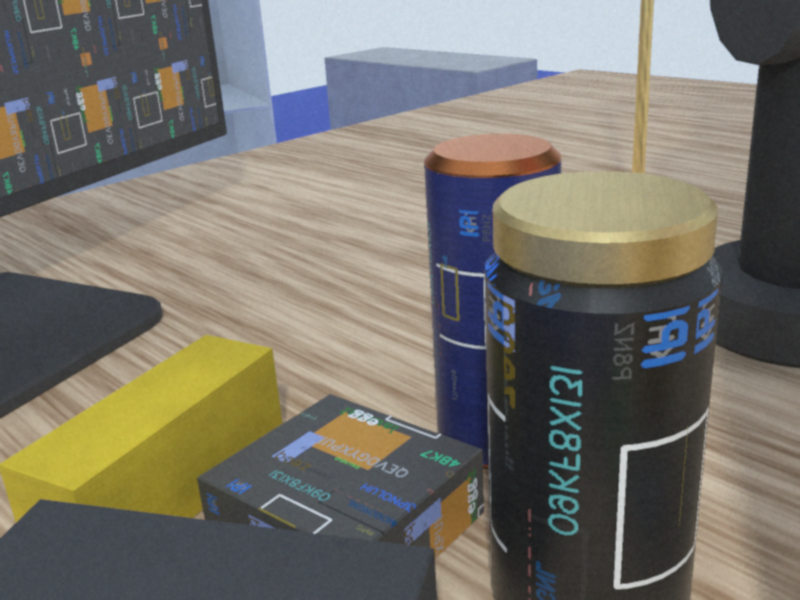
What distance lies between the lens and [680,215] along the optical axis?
21.9cm

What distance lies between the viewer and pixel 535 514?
24.9 centimetres

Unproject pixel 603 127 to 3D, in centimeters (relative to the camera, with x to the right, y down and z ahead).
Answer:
(22.3, -18.9, 93.5)

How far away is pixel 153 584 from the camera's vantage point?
0.238 m

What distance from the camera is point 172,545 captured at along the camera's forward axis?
0.829 ft

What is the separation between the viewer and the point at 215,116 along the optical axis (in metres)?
0.664

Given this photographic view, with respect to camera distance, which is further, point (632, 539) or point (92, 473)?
point (92, 473)

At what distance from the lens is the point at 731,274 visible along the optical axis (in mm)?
452

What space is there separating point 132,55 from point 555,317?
45.6 cm

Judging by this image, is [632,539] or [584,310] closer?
[584,310]

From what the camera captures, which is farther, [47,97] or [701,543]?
[47,97]

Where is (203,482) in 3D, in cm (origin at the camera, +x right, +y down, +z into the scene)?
(-7.3, 6.8, 31.7)

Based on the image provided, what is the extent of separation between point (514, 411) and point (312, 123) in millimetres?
4424

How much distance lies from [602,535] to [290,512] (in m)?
0.109

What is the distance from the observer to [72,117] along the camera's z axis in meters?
0.541

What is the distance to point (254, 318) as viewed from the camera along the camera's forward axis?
52.2 cm

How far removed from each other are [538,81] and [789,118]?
85.2 centimetres
